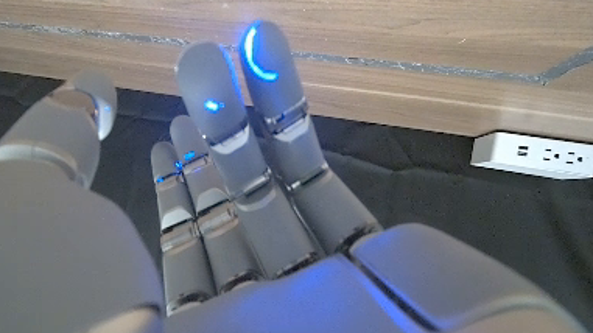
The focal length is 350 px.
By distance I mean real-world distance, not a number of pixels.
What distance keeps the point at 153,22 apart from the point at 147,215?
39.0cm

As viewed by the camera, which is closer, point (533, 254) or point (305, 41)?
point (305, 41)

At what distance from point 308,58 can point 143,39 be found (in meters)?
0.205

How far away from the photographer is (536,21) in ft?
1.002

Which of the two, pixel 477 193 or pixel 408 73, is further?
pixel 477 193

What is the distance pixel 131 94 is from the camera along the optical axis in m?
0.674

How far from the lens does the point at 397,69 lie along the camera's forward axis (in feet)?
1.392

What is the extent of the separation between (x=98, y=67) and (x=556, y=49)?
60.1 cm

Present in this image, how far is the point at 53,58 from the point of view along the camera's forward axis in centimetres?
55.0

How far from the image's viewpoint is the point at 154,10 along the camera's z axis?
1.143ft

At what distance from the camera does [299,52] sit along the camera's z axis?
40.8cm

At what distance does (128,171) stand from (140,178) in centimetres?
3.0

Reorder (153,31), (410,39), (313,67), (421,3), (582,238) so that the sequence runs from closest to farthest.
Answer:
1. (421,3)
2. (410,39)
3. (153,31)
4. (313,67)
5. (582,238)

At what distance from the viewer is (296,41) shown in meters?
0.381

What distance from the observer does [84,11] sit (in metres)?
0.368

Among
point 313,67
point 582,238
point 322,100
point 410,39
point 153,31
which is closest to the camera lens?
point 410,39

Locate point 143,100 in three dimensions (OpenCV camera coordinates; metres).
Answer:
(-0.310, -0.123, 0.673)

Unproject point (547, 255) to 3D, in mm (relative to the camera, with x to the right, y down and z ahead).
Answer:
(408, 142, 658)

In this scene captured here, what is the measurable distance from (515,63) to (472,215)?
1.139 ft

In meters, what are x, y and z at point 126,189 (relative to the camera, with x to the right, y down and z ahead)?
(-0.347, 0.041, 0.659)

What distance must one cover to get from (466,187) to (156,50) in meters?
0.551

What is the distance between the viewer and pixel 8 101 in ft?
2.211

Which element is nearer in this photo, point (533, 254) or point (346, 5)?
point (346, 5)
